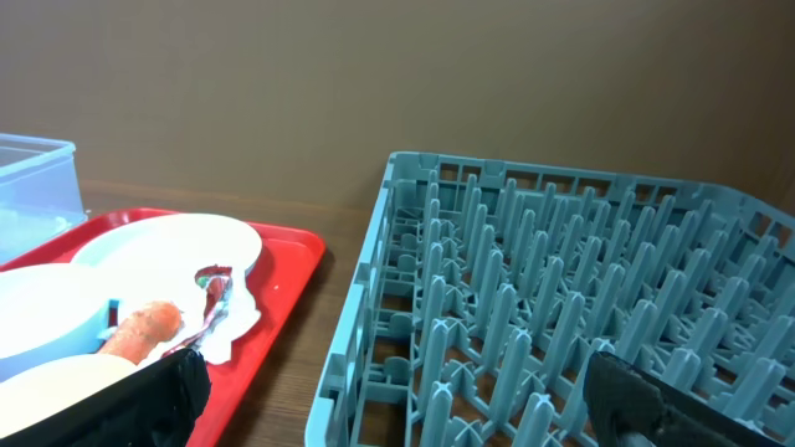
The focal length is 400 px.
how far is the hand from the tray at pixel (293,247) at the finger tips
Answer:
42.8 cm
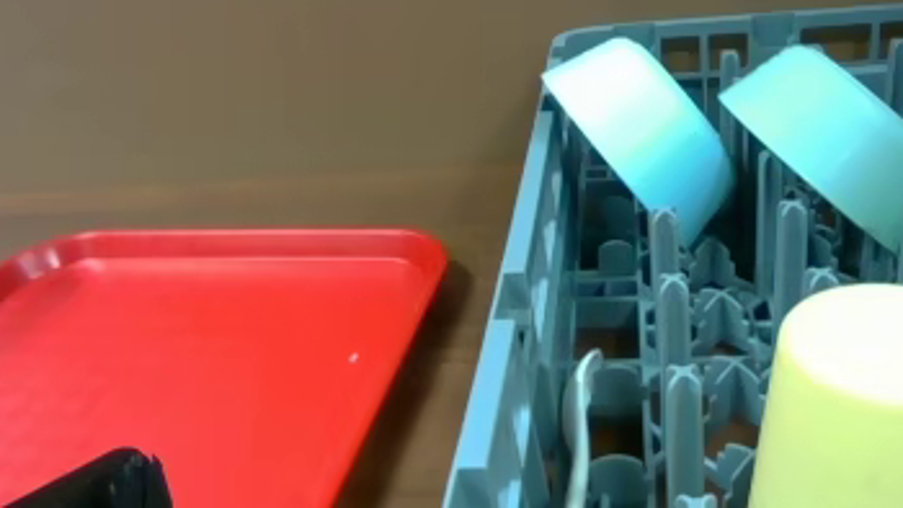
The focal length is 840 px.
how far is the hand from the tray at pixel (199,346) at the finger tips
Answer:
41.1 cm
